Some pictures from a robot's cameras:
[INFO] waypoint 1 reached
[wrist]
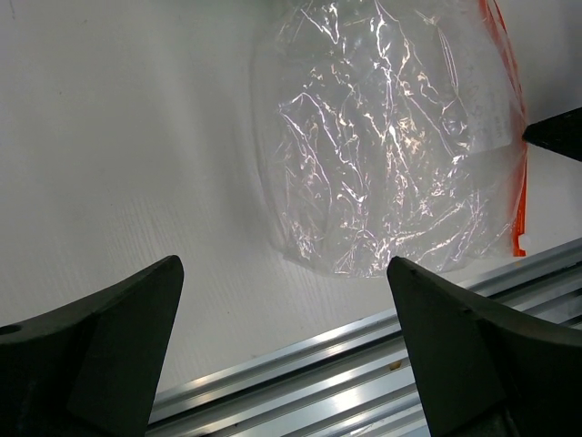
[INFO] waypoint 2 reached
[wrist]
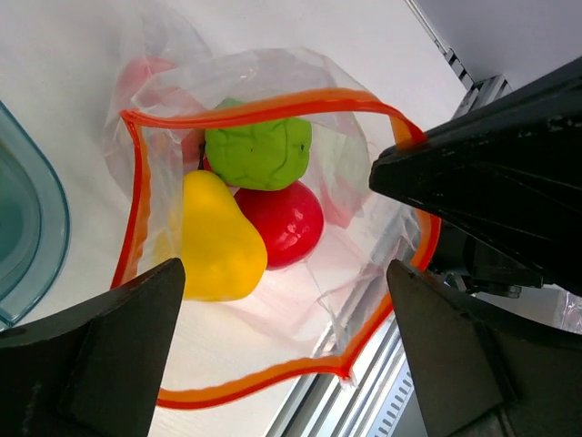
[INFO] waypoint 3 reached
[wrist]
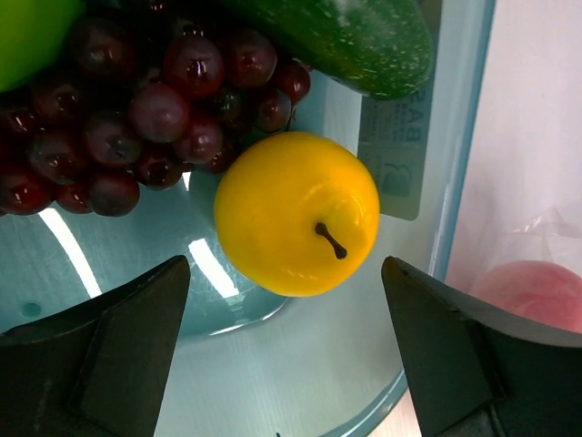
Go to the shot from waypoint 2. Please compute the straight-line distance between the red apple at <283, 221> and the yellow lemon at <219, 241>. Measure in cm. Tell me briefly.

Roughly 6.2 centimeters in a straight line.

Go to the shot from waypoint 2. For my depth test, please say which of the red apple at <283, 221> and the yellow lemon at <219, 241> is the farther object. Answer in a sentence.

I'd go with the red apple.

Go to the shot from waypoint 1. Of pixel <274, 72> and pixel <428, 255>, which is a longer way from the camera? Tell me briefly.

Pixel <428, 255>, I'd say.

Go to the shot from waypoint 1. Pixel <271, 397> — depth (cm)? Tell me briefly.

Close to 32.1 centimeters.

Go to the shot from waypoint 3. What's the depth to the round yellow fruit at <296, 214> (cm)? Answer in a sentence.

It's roughly 14.7 centimeters from the lens.

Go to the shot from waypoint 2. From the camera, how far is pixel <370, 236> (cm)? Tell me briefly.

Close to 44.0 centimeters.

